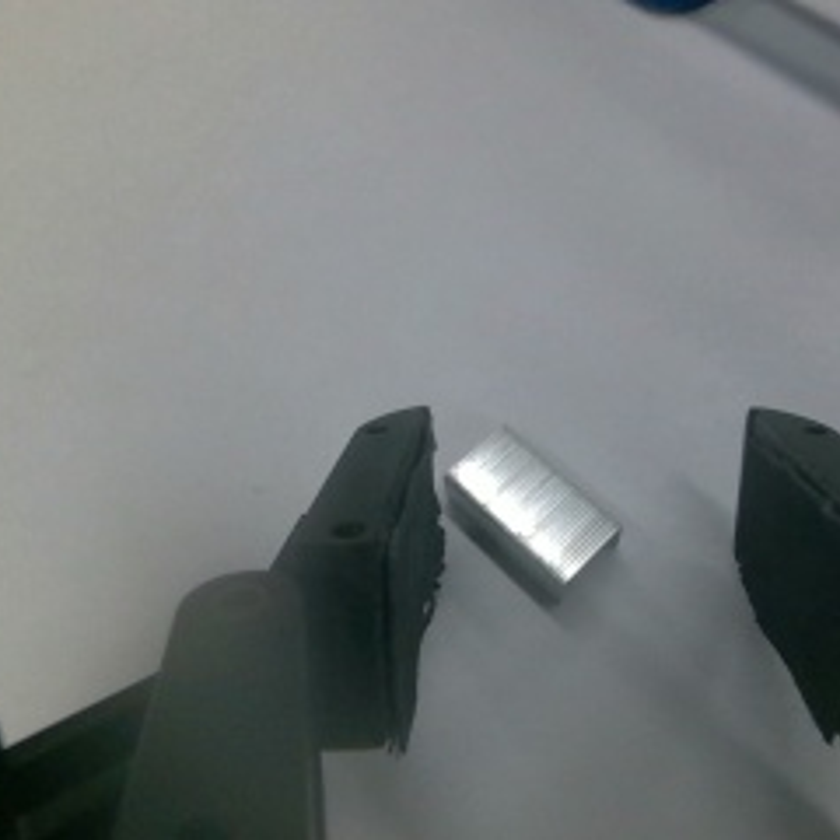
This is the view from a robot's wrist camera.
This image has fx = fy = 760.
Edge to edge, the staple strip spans 1.6 cm.
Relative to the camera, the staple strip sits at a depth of 11.1 cm.
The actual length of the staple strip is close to 2.5 cm.
